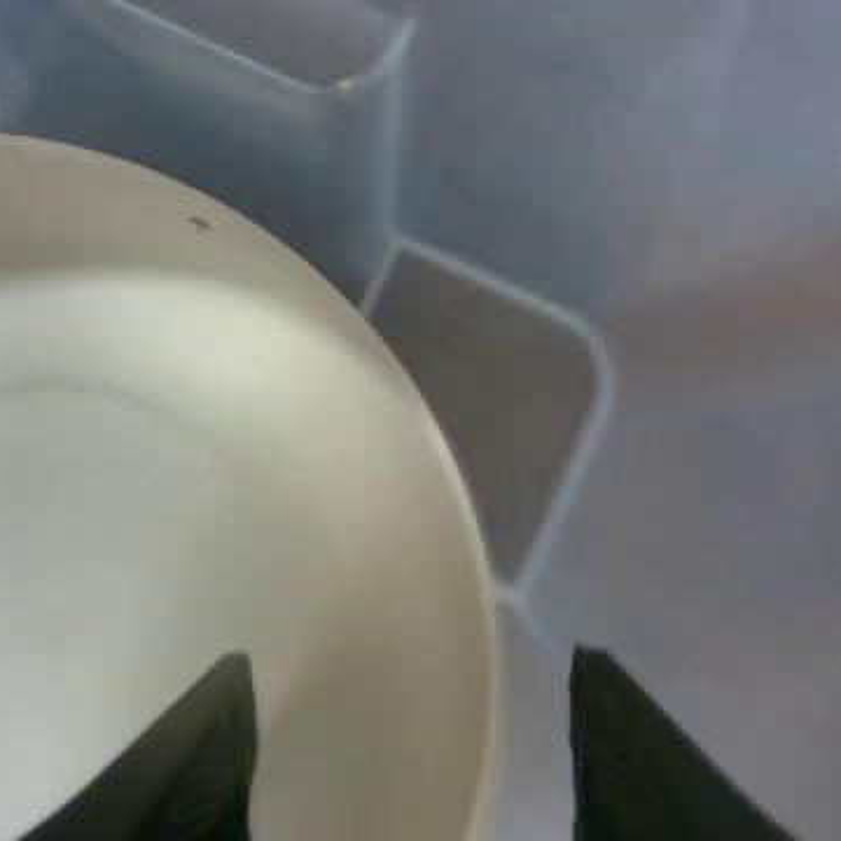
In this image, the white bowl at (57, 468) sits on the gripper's left.
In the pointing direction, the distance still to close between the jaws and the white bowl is 99 millimetres.
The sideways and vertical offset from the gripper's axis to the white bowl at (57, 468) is 87 millimetres to the left and 21 millimetres down.
